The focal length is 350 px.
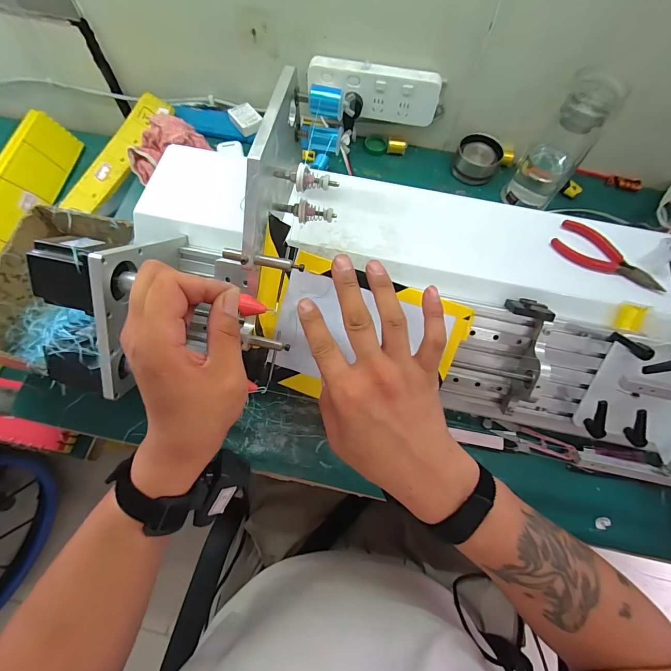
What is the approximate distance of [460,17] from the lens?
48.3 cm

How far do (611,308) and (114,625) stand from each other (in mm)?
541

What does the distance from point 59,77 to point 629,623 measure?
45.49 inches

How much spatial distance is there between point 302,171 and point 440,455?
266 mm

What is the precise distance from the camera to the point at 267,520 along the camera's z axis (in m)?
0.512

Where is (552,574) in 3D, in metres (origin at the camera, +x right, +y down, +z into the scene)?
(0.179, 0.197, 0.289)

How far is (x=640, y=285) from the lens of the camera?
0.389 metres

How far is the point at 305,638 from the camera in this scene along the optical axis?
11.94 inches

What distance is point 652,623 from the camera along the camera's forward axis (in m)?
0.292

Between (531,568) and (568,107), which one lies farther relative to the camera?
(568,107)

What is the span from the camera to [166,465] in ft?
0.854

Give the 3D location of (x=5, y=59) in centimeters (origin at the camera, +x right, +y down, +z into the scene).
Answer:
(-64.5, -53.9, 68.6)

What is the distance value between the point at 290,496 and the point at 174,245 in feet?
1.244

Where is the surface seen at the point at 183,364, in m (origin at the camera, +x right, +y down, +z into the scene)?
(-0.103, 0.019, 0.236)

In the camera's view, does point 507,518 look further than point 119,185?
No

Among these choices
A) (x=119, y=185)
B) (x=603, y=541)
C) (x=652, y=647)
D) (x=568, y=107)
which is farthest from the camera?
(x=119, y=185)

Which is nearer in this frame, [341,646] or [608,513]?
[341,646]

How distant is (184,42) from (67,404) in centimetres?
60.5

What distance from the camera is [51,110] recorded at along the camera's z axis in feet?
2.457

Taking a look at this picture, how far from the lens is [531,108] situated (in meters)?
0.610

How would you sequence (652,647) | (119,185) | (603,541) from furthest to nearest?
(119,185) > (603,541) > (652,647)

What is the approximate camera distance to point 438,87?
53.6 centimetres

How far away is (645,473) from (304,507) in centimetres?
40.3
